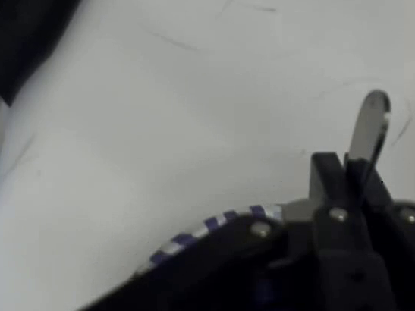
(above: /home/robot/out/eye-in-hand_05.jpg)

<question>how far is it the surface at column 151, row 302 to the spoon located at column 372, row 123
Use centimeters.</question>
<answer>Approximately 9.5 centimeters</answer>
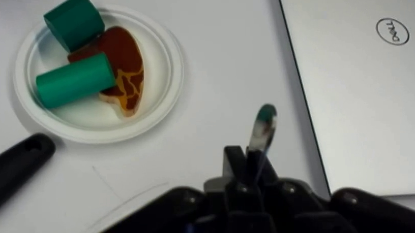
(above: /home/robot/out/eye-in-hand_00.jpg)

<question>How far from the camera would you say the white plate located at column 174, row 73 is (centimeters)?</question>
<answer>Approximately 34.9 centimeters</answer>
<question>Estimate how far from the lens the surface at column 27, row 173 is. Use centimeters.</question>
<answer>Approximately 27.9 centimeters</answer>
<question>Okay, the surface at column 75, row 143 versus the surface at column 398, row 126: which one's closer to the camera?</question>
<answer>The surface at column 75, row 143</answer>
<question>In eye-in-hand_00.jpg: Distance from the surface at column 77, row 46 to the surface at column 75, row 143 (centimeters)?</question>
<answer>Approximately 9.0 centimeters</answer>
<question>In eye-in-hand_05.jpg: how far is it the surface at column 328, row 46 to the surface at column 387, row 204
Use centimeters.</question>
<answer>Approximately 15.9 centimeters</answer>
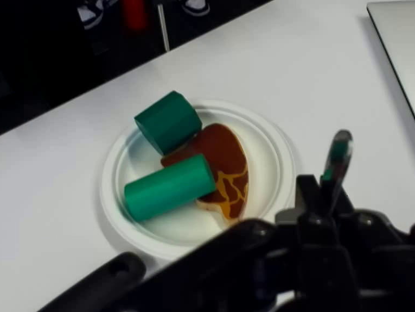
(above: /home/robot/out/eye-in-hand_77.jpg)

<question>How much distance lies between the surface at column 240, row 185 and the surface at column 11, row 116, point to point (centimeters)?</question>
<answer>Approximately 127.7 centimeters</answer>
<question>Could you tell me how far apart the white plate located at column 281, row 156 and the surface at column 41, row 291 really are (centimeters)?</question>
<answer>Approximately 19.9 centimeters</answer>
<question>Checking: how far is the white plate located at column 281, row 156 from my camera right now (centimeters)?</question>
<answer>Approximately 31.9 centimeters</answer>
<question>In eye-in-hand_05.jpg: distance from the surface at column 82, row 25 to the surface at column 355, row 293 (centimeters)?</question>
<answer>Approximately 19.5 centimeters</answer>
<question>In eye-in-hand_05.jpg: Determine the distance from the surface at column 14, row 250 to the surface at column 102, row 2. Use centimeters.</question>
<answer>Approximately 11.5 centimeters</answer>
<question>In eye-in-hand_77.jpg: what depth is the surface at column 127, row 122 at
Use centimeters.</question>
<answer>Approximately 36.8 centimeters</answer>
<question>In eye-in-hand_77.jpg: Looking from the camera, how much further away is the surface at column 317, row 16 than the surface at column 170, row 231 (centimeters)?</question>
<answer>Approximately 14.8 centimeters</answer>
